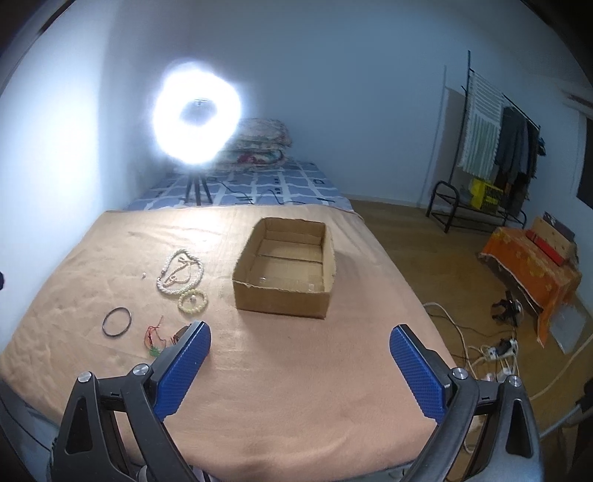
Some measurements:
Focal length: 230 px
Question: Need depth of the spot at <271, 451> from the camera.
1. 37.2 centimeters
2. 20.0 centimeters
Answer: 2

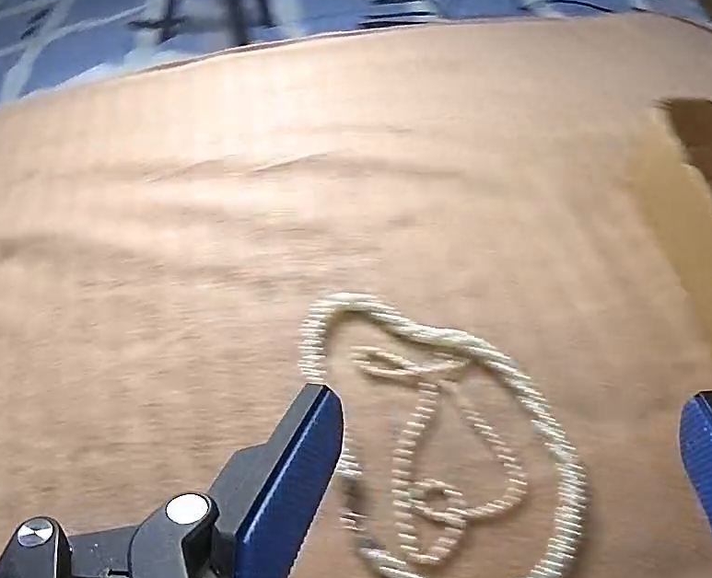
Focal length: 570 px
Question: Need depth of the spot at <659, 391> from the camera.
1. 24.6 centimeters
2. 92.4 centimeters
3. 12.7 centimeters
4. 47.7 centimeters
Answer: 1

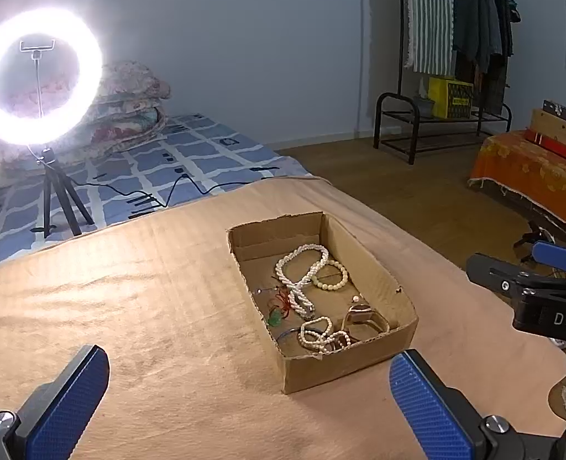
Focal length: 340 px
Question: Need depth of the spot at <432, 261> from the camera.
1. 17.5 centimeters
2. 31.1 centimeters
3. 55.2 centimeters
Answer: 3

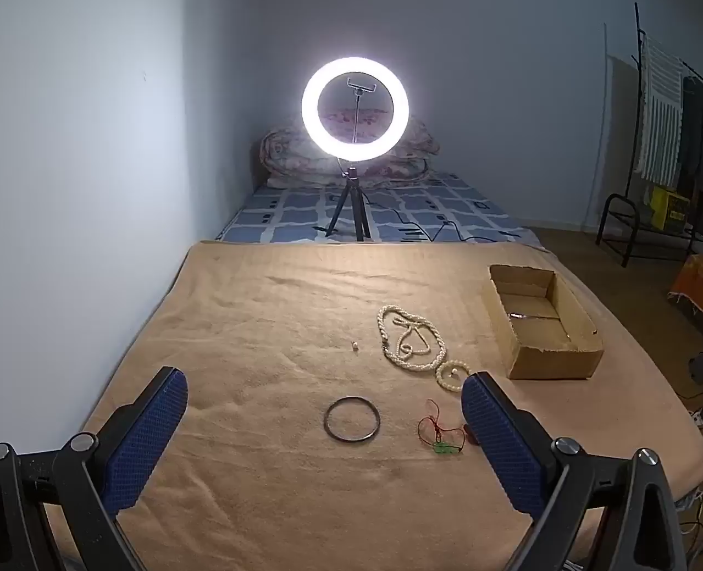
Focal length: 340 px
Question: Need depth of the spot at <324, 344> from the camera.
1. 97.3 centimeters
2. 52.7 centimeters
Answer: 2

